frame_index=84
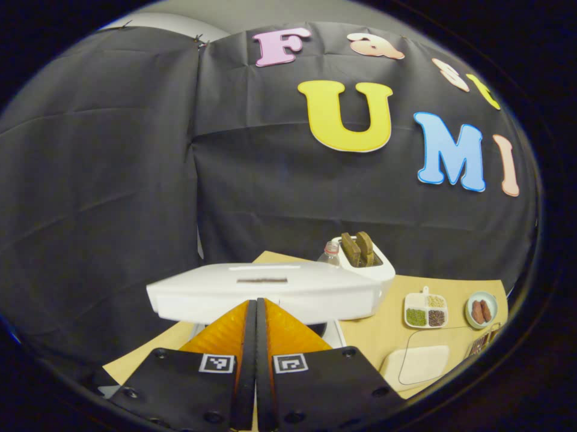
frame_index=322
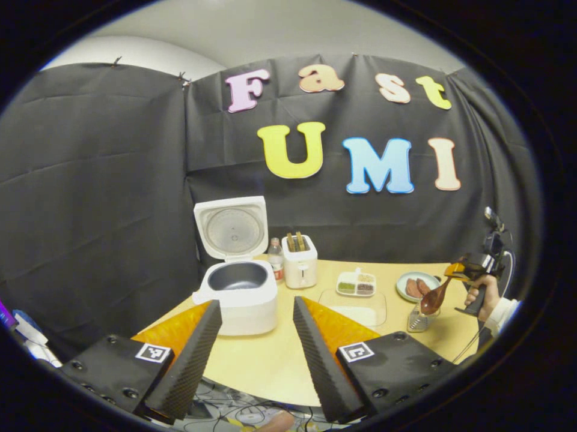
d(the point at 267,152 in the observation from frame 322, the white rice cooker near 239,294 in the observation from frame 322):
838 millimeters
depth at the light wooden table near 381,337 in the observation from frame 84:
358 millimeters
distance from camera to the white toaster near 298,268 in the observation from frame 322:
739 millimeters
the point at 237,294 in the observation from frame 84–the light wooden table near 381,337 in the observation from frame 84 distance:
456 millimeters
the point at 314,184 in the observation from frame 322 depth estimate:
998 millimeters
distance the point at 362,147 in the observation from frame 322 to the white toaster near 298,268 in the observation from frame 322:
741 millimeters
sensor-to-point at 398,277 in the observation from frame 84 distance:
614 millimeters
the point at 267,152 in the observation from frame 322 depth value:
1006 millimeters
